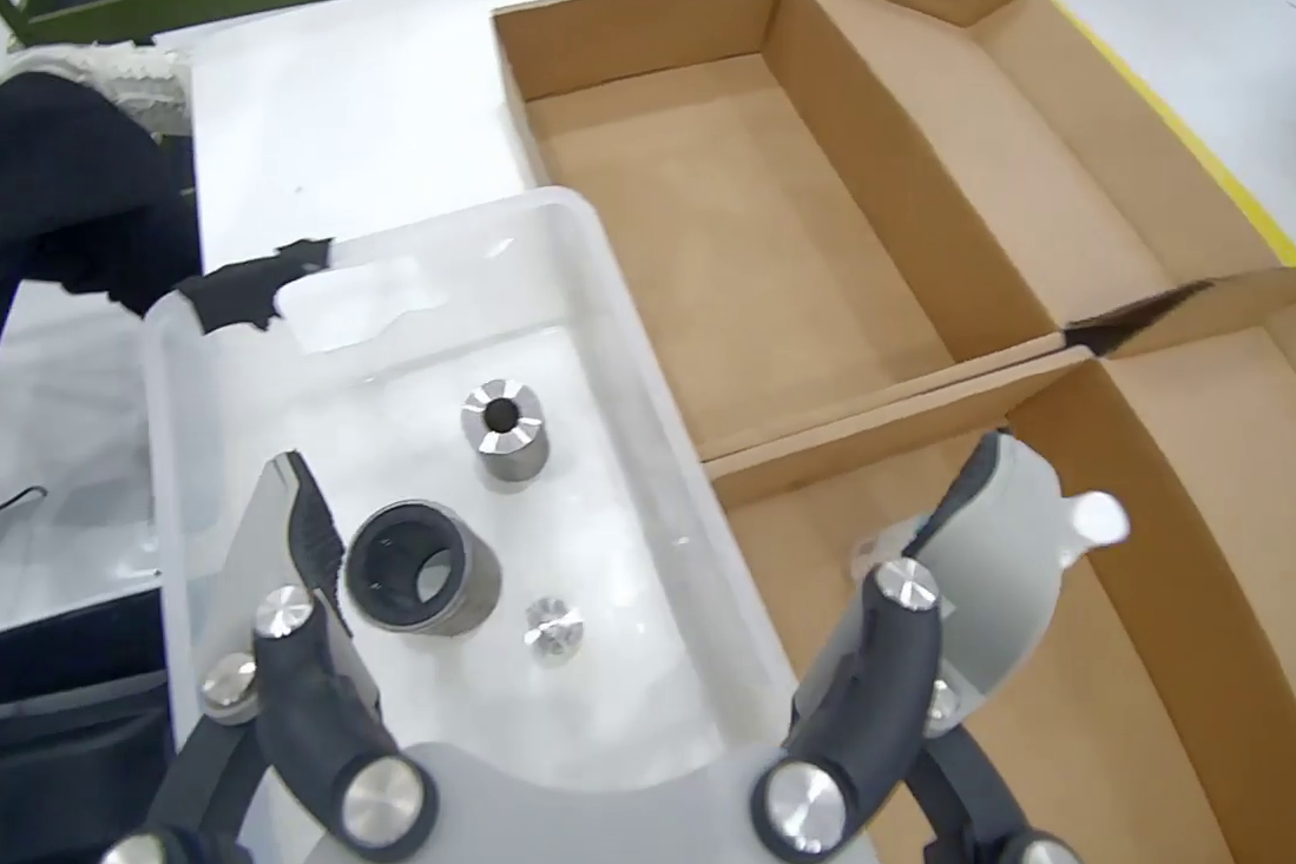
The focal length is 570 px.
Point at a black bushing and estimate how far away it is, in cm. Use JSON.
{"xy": [423, 567], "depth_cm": 28.6}
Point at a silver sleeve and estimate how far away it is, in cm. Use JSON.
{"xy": [506, 432], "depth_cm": 27.7}
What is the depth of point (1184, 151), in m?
0.367
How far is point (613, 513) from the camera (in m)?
0.301
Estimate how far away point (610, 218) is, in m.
0.367
